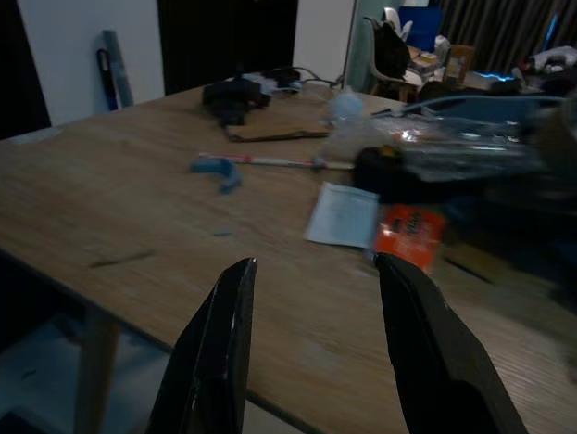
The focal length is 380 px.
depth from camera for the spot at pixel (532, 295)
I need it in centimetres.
About 27.6 centimetres.
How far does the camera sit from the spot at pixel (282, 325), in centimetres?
About 23.5 centimetres from the camera.
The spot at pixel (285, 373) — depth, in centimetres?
Around 20.7 centimetres.
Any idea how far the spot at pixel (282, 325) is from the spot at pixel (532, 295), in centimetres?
My estimate is 18.5 centimetres.
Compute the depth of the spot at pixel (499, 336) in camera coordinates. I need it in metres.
Maybe 0.242 metres.
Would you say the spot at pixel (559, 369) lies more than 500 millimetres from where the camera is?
No.
